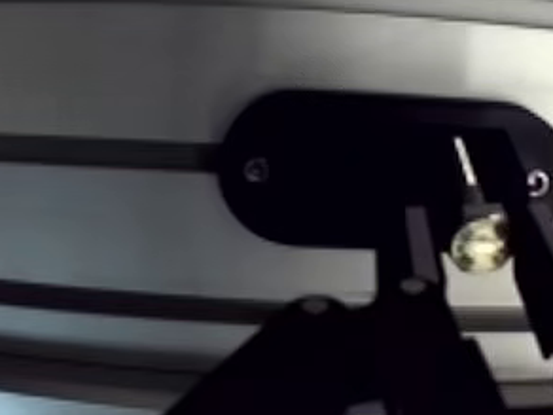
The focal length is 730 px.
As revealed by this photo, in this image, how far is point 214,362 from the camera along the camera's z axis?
0.239 meters

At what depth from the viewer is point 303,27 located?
20.4 centimetres

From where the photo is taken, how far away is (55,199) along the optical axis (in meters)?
0.223

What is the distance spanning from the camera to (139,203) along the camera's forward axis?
0.222m

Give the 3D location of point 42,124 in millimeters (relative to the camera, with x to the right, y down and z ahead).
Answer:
(-72, -25, 215)

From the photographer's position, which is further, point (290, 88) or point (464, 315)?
point (464, 315)

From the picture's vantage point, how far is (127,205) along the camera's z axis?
0.222 m

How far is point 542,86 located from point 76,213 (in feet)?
0.488

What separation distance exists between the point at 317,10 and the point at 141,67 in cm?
5.4

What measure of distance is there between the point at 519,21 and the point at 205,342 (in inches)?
5.61

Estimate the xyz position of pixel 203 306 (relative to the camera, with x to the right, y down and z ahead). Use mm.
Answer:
(-24, 32, 236)

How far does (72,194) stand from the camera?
22.2cm

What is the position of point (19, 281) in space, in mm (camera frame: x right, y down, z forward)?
(-86, 25, 233)

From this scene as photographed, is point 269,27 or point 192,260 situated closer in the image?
point 269,27

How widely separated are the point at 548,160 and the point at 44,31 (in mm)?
155

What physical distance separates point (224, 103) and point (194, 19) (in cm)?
2.6

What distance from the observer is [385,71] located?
0.207 metres

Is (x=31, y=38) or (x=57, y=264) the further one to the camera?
(x=57, y=264)

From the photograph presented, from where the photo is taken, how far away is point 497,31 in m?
0.201

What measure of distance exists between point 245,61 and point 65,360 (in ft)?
0.394

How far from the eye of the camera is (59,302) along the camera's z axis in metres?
0.238
